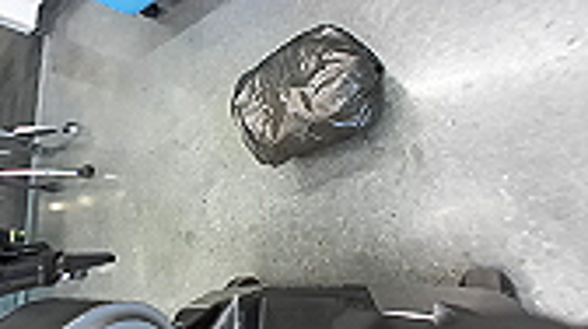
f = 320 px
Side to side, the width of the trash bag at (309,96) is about 319 mm.
